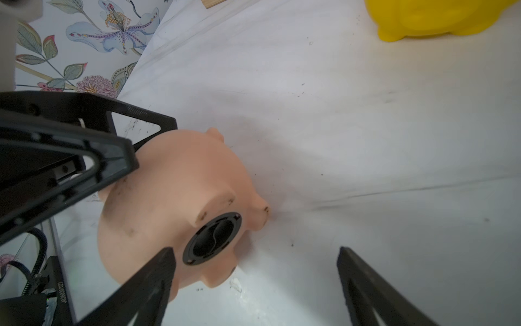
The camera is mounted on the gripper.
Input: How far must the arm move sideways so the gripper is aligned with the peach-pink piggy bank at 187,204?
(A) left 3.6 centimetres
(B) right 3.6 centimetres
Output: (A)
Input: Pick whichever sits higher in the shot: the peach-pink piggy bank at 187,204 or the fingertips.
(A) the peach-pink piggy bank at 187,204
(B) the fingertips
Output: (A)
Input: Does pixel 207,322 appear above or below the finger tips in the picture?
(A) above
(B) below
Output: (B)
